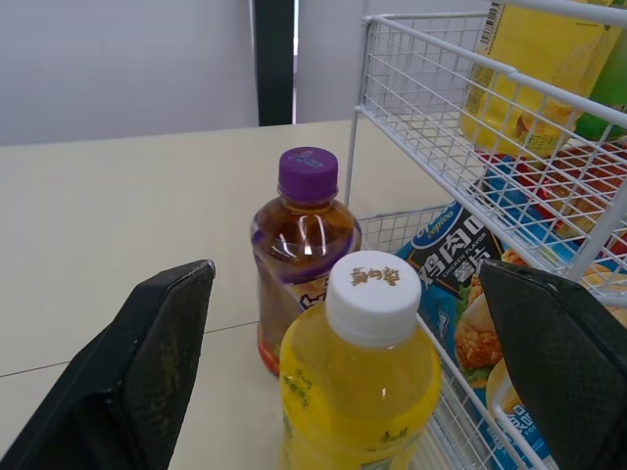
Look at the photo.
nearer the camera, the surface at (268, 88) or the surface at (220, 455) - The surface at (220, 455)
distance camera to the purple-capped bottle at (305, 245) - 7.7 inches
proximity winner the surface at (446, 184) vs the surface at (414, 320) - The surface at (414, 320)
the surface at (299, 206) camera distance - 7.7 inches
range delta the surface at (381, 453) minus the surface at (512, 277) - 1.8 inches
